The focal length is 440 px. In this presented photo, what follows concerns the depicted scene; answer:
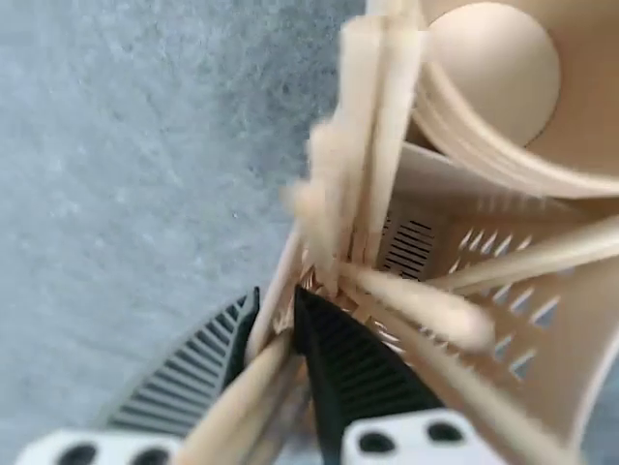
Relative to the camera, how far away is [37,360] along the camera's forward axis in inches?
11.78

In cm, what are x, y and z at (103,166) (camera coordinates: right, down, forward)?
(-11.9, -3.7, 26.8)

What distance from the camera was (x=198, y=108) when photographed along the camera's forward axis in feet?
0.816

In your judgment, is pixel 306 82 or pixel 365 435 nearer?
pixel 365 435

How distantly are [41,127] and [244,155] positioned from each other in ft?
0.432

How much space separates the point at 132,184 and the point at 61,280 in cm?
8.3

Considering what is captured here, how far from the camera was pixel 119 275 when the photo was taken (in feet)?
0.907

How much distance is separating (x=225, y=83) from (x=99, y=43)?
84 millimetres

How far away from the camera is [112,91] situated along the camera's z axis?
0.261 metres

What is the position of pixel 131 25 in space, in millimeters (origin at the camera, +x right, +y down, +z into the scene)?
(-96, -115, 253)

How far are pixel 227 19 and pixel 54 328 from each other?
224 mm

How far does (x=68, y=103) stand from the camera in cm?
26.7

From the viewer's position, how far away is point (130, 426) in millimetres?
80

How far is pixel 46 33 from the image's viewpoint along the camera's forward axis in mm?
265

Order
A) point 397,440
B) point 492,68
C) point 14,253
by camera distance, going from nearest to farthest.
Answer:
1. point 397,440
2. point 492,68
3. point 14,253

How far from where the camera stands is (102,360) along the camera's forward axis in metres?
0.288

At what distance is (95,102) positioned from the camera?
0.867ft

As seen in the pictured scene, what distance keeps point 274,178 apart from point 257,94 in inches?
1.82

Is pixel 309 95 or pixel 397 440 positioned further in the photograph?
pixel 309 95

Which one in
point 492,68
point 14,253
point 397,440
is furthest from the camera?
point 14,253

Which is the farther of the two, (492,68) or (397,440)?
(492,68)

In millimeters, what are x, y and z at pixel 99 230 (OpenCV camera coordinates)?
(-124, 2, 274)

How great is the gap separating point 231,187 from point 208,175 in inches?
0.61
